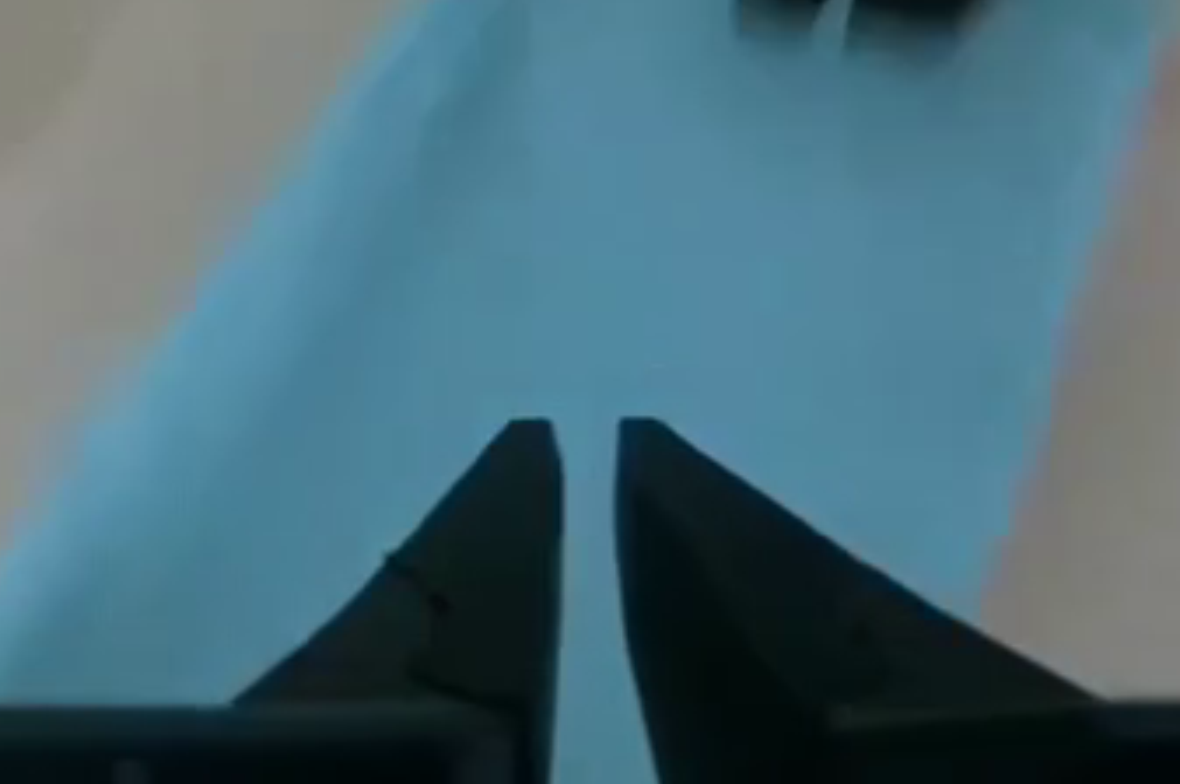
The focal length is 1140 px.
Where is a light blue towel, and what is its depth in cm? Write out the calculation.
Position in the image: (628, 211)
Opposite edges: (292, 174), (954, 608)
Apparent size = sqrt((954 - 292)^2 + (608 - 174)^2) = 792 px
True size: about 12.7 cm
Depth = focal length * true size / apparent size = 1140 * 12.7 / 792 = 18.3 cm
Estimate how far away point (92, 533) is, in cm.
16.0
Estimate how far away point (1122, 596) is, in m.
0.182
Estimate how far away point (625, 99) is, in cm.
20.7
